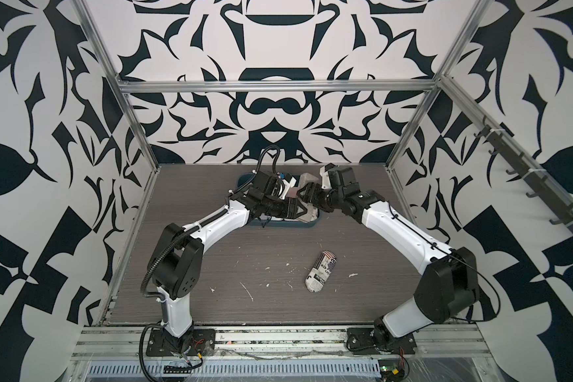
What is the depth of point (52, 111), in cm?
69.1
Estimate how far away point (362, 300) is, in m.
0.84
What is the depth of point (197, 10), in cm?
76.5
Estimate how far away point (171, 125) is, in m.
1.09
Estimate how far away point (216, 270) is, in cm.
90.4
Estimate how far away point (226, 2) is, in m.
0.76
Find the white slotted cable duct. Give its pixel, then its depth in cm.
(260, 368), 71.8 cm
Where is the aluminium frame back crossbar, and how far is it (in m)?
(123, 85), 0.929 m
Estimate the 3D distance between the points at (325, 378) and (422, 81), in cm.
107.6
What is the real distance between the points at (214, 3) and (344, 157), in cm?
84.6
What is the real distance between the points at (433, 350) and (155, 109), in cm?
128.5
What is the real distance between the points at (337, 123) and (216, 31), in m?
0.61
